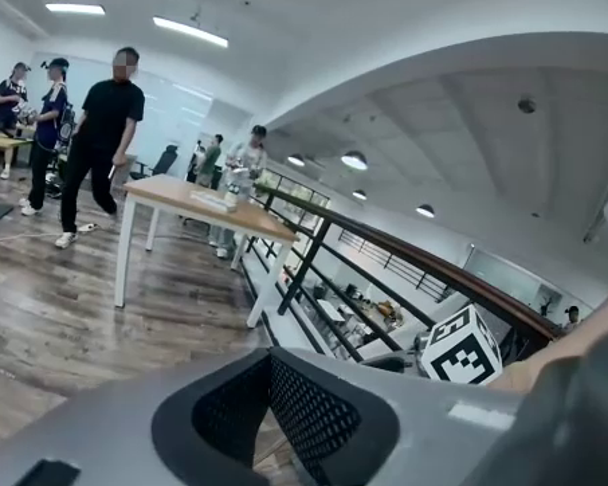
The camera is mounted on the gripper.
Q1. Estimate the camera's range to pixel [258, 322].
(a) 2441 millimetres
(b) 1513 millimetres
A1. (b)

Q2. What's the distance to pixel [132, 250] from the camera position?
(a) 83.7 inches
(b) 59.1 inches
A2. (b)

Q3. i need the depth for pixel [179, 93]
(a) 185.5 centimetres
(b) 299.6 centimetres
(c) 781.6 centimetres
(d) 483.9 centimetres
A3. (b)

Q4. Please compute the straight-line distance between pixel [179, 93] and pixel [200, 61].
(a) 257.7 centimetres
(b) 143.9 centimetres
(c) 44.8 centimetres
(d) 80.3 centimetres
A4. (d)

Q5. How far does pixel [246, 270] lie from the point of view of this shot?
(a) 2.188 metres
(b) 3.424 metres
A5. (a)

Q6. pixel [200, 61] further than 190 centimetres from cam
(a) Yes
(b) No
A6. (a)

